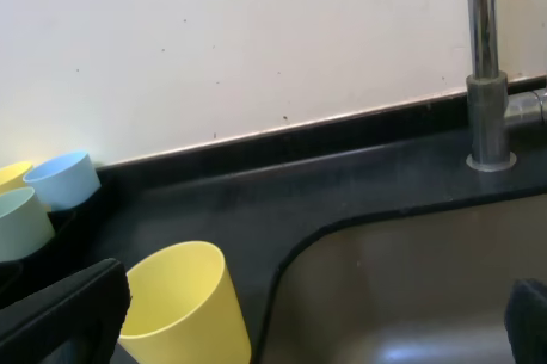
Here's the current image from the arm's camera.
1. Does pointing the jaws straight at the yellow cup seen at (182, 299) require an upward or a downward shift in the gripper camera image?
down
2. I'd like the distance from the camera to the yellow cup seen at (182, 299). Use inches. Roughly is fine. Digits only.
11
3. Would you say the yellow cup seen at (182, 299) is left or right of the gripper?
left
